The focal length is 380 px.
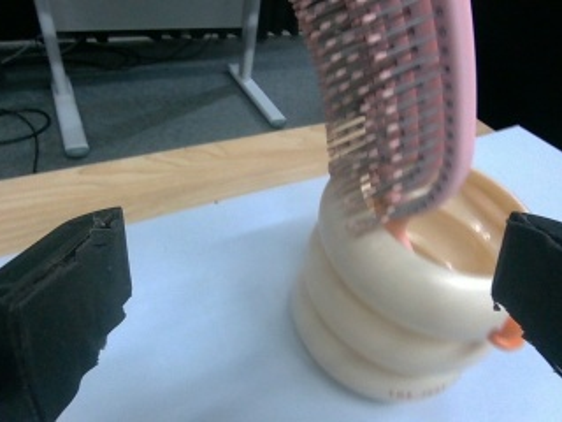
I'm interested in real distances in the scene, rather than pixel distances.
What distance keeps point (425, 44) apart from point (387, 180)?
0.04 metres

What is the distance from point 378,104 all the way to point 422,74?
15 mm

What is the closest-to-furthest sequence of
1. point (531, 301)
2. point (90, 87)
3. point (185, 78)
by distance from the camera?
point (531, 301), point (90, 87), point (185, 78)

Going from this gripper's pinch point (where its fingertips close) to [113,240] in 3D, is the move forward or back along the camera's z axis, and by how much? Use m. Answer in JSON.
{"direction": "back", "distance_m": 0.033}

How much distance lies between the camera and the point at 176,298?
0.22 m

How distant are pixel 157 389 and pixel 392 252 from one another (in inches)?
5.16

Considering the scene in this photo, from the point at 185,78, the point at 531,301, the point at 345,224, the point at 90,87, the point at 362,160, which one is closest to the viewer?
the point at 531,301

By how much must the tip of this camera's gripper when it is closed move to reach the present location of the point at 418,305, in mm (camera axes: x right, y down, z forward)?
(42, 27, 26)

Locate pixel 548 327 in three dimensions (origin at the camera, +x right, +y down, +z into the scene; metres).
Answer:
(0.054, 0.023, 0.077)

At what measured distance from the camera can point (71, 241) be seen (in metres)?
0.07

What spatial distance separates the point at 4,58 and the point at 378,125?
188.8 centimetres

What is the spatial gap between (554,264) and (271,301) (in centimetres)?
17.3

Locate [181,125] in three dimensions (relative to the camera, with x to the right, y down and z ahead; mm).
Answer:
(-376, -322, 1439)

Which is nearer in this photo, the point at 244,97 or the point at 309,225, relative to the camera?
the point at 309,225

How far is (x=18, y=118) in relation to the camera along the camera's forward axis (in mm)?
1310

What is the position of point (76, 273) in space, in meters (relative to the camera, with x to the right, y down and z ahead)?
(-0.037, 0.011, 0.068)

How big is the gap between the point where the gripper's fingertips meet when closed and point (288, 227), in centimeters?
16.5

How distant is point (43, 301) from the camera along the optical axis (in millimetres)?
60

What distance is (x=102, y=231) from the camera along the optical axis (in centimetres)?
7.9

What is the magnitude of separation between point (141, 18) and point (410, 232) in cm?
151.0

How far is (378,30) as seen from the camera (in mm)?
104

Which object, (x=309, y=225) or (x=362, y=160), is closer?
(x=362, y=160)

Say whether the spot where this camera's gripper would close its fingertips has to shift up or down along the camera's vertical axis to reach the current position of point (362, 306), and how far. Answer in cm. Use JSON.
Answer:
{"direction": "down", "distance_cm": 3.3}

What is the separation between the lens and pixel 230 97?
164.0cm

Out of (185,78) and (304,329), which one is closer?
(304,329)

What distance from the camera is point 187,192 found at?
12.37 inches

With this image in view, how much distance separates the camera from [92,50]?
5.667ft
